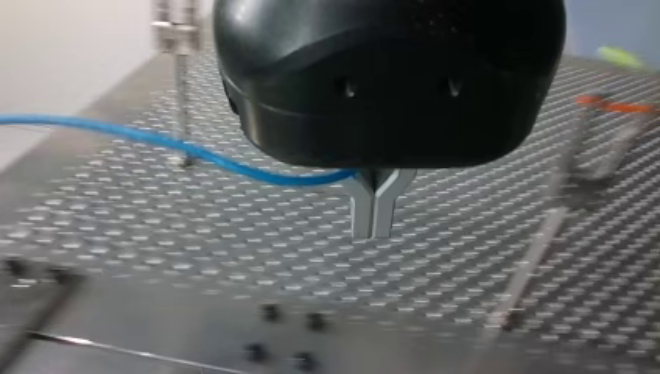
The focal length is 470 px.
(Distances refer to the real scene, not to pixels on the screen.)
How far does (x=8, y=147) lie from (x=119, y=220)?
155.9cm

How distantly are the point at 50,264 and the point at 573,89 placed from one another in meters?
0.705

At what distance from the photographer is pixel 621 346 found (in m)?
0.325

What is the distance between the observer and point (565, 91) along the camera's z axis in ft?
2.296

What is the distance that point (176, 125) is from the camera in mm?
491

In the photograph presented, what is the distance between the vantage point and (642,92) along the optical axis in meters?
0.737

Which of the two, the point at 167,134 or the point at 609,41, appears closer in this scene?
the point at 167,134

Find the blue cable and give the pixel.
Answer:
[117, 133]

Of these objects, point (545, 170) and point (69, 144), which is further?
point (545, 170)

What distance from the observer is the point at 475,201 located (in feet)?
1.456

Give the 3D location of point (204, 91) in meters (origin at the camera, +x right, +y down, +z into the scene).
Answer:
(-0.153, -0.126, 0.563)

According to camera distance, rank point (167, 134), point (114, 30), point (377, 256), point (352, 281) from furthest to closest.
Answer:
1. point (114, 30)
2. point (167, 134)
3. point (377, 256)
4. point (352, 281)

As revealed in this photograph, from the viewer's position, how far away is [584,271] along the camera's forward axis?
1.254 ft

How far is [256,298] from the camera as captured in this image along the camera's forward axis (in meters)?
0.320

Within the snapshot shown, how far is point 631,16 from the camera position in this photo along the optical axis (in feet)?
2.990

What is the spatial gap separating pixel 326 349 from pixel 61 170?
0.919 ft

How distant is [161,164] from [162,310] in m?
0.172

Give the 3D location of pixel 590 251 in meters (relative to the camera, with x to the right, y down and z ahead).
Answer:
(0.218, 0.046, 0.404)
